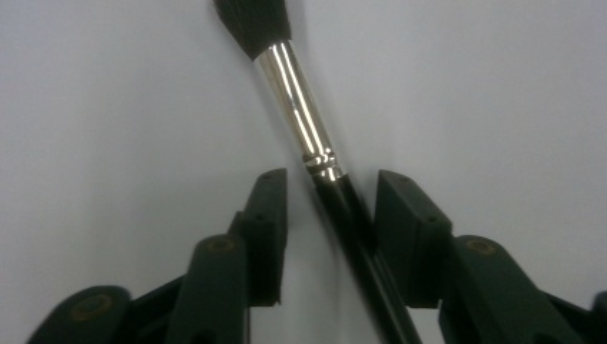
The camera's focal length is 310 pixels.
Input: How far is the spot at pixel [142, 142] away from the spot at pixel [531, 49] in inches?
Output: 5.9 in
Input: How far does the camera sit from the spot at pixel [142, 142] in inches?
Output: 4.6 in
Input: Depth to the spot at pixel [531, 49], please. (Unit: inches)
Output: 4.6 in
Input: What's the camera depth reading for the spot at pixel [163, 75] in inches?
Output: 4.6 in
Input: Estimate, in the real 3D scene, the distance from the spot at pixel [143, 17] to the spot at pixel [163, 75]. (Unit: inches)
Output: 0.9 in
